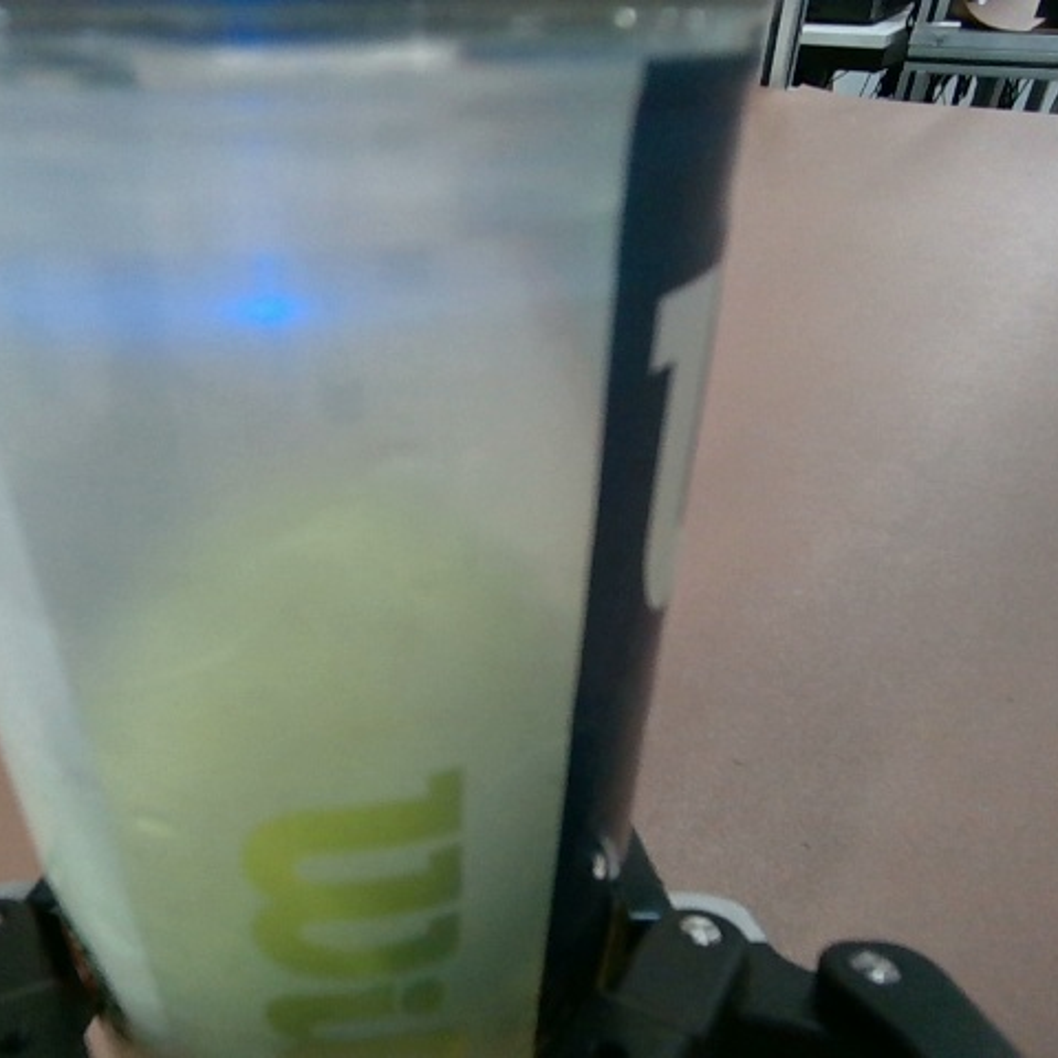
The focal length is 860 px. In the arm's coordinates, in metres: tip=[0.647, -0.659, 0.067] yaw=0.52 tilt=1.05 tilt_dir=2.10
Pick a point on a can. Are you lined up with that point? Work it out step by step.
Can: at (305, 549)
Spot straight below the gripper: (389, 1028)
Gap right in the picture ~ 0.005 m (measured parallel to the ground, though from here the point appears left of the landing spot)
Gap up in the picture ~ -0.043 m (measured parallel to the ground, though from here the point appears above the landing spot)
Picture right, in the arm's axes = (cos(yaw), sin(yaw)) = (cos(0.52), sin(0.52)) = (0.868, 0.497)
Picture up, in the arm's axes = (-sin(yaw), cos(yaw)) = (-0.497, 0.868)
Move = gap right * picture right + gap up * picture up = 0.005 * (0.868, 0.497) + (-0.043) * (-0.497, 0.868) = (0.026, -0.035) m
Goal = tip + move = (0.647, -0.659) + (0.026, -0.035) = (0.673, -0.694) m
Distance to move = sqrt(0.026**2 + (-0.035)**2) = 0.044 m
Lined up (within 0.02 m)? 0.044 >= 0.02, so no
